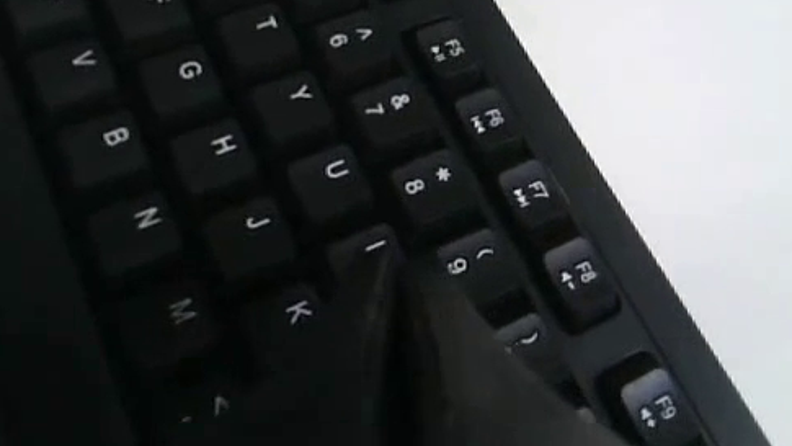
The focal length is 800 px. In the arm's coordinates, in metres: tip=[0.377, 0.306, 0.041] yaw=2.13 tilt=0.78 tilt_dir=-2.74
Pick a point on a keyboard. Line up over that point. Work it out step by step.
Keyboard: at (193, 59)
Spot straight below the gripper: (363, 378)
Offset right in the image ≈ -0.038 m
Offset up in the image ≈ 0.064 m
Image right, in the arm's axes = (cos(yaw), sin(yaw)) = (cos(2.13), sin(2.13)) = (-0.531, 0.848)
Image up, in the arm's axes = (-sin(yaw), cos(yaw)) = (-0.848, -0.531)
Move = offset right × image right + offset up × image up = -0.038 × (-0.531, 0.848) + 0.064 × (-0.848, -0.531) = (-0.034, -0.066) m
New position = tip + move = (0.377, 0.306) + (-0.034, -0.066) = (0.343, 0.240) m
Length of the move = √((-0.034)² + (-0.066)²) = 0.074 m
Lined up before the move (within 0.02 m)? 0.074 ≥ 0.02, so no
